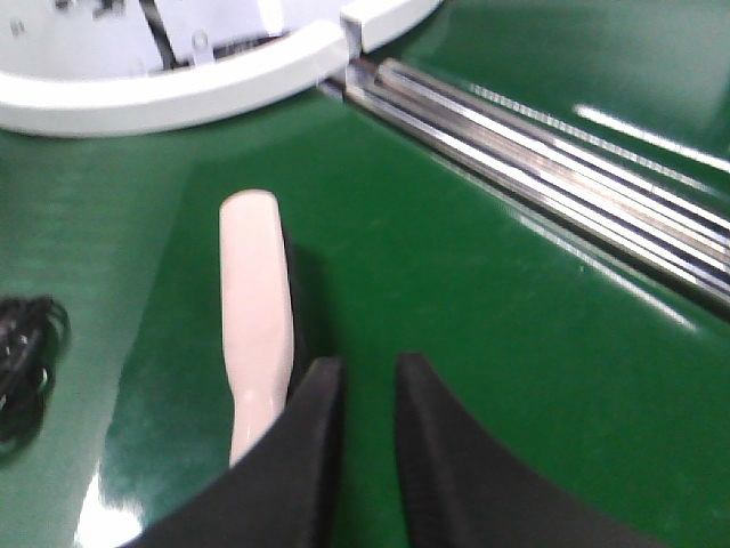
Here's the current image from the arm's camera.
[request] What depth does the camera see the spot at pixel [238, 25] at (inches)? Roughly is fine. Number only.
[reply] 39
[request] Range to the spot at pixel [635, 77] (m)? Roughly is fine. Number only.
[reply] 0.52
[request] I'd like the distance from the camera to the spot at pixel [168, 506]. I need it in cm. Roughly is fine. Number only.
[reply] 29
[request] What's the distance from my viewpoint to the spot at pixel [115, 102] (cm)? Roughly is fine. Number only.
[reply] 49
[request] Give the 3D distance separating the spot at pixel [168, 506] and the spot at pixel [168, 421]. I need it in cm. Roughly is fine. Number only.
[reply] 5
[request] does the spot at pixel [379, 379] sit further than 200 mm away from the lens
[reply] yes
